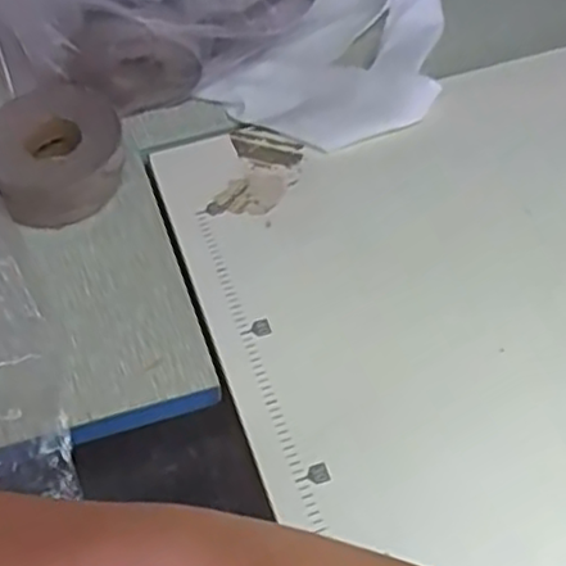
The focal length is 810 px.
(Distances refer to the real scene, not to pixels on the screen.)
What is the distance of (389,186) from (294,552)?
33.9cm

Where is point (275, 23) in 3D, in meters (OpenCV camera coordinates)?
(-0.006, -0.188, 0.592)

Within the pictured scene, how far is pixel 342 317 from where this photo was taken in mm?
506

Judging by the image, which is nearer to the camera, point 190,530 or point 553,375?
point 190,530

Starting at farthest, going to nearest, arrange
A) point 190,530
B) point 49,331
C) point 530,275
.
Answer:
point 530,275 → point 49,331 → point 190,530

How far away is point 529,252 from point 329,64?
21.9 cm

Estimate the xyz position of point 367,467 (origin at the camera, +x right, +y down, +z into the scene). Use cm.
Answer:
(4.7, 10.3, 45.0)

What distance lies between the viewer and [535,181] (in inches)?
22.57

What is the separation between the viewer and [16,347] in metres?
0.470

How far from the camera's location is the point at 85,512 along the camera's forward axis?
1.053ft

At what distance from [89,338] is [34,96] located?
0.582ft

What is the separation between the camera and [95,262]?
527 millimetres

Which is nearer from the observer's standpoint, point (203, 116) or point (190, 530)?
point (190, 530)

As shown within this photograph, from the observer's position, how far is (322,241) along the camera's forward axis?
0.536 meters

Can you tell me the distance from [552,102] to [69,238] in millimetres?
358

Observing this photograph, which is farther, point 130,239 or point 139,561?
point 130,239

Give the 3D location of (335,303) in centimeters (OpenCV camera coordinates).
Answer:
(3.3, 1.3, 51.2)

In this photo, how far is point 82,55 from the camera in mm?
550

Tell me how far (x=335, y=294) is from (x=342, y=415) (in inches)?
3.29

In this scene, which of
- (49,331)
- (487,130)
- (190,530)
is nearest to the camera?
(190,530)

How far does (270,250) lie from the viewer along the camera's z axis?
20.85 inches

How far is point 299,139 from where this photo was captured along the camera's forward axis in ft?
1.903

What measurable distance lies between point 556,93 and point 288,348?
0.288 metres
